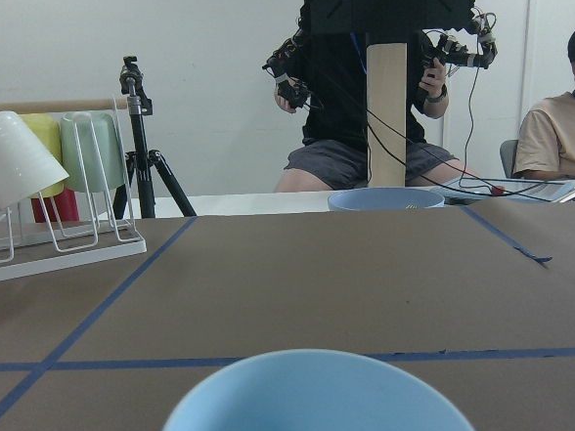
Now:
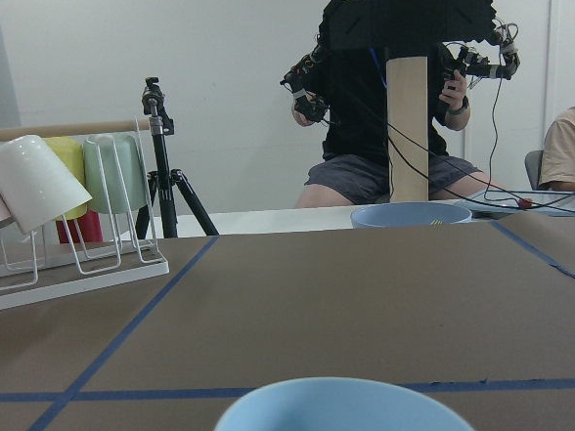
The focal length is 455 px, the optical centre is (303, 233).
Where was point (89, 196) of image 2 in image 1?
[66, 174]
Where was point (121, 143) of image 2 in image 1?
[99, 121]
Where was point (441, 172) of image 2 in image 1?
[418, 159]
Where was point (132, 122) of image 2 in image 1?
[110, 101]
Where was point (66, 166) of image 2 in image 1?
[43, 143]
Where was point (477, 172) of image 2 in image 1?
[453, 160]
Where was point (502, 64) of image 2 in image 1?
[479, 52]
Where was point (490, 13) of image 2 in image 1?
[469, 1]
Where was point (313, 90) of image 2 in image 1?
[295, 75]
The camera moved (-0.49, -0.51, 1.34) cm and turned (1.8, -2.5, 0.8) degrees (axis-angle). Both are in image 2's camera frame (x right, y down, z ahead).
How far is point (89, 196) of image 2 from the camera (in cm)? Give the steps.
In image 1: (66, 174)
Lens distortion: small
Without the rotation = (66, 174) rotated by (-1.8, 2.5, -0.8) degrees = (91, 193)
Disparity in y = 193 − 196 = -3 px, too small to triangulate
Depth ≈ 48.3 cm
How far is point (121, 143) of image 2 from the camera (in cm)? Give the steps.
In image 1: (99, 121)
Lens distortion: small
Without the rotation = (99, 121) rotated by (-1.8, 2.5, -0.8) degrees = (122, 141)
Disparity in y = 141 − 143 = -2 px, too small to triangulate
Depth ≈ 52.5 cm
